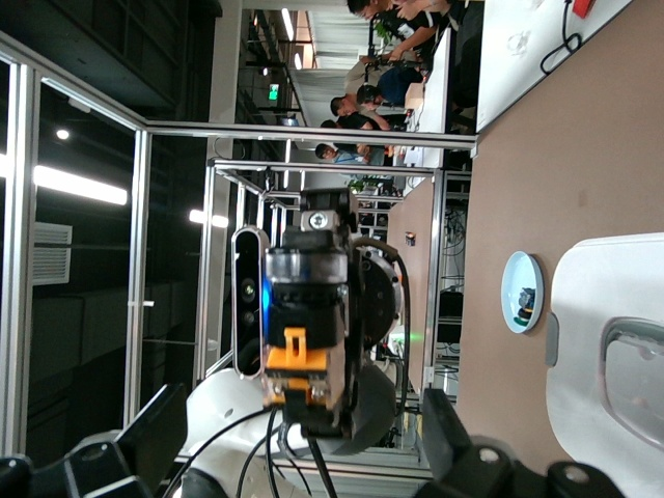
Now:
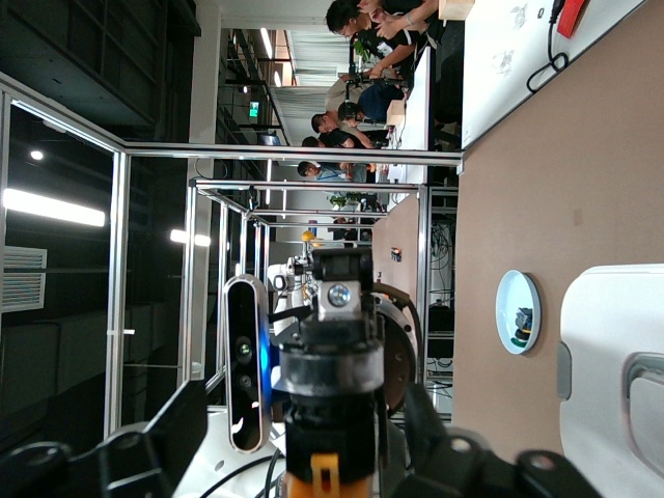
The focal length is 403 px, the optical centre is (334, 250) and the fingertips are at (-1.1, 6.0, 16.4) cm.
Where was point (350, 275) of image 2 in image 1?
[329, 208]
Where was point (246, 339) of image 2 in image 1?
[250, 281]
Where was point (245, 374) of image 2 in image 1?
[249, 310]
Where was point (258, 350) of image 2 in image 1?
[261, 292]
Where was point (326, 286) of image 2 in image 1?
[308, 214]
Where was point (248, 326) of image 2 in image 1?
[252, 269]
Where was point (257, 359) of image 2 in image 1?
[260, 300]
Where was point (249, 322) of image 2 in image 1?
[253, 266]
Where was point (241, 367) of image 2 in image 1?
[245, 305]
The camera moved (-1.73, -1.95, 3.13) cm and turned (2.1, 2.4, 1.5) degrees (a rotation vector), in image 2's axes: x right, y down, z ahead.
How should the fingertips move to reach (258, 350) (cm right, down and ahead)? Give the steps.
Same point in image 1: (261, 292)
Lens distortion: small
Without the rotation = (261, 292) rotated by (-2.1, -2.4, -1.5) degrees = (244, 310)
Disparity in y = 310 - 350 = -40 px
Pixels from centre = 310 - 250 = 60 px
Depth = (focal length * move down - pixels from centre * move ahead) / disparity = (403 * (-1.95) - 60 * 3.13) / (-40) = (-785.85 - 187.8) / (-40) = -973.65 / (-40) = 24.3 cm
Right of the camera = (x - centre x) * depth / focal length = (258 - 334) * 24.3 / 403 = -4.6 cm
Down from the camera = (y - centre y) * depth / focal length = (350 - 250) * 24.3 / 403 = 6.0 cm
Offset = (right, down, depth) - fingertips = (-4.6, 6.0, 24.3) - (-1.1, 6.0, 16.4) = (-3.5, 0.0, 7.9) cm
If I closed now, would that point be between the fingertips? no
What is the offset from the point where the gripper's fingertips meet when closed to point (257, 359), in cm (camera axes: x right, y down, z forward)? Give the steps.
Same point in image 1: (260, 300)
Lens distortion: small
Without the rotation = (260, 300) rotated by (-2.1, -2.4, -1.5) degrees = (244, 318)
Disparity in y = 318 - 359 = -41 px
Pixels from centre = 318 - 250 = 68 px
Depth = (focal length * move down - pixels from centre * move ahead) / disparity = (403 * (-1.95) - 68 * 3.13) / (-41) = (-785.85 - 212.84) / (-41) = -998.69 / (-41) = 24.4 cm
Right of the camera = (x - centre x) * depth / focal length = (257 - 334) * 24.4 / 403 = -4.7 cm
Down from the camera = (y - centre y) * depth / focal length = (359 - 250) * 24.4 / 403 = 6.6 cm
Offset = (right, down, depth) - fingertips = (-4.7, 6.6, 24.4) - (-1.1, 6.0, 16.4) = (-3.6, 0.6, 8.0) cm
If I closed now, would that point be between the fingertips? no
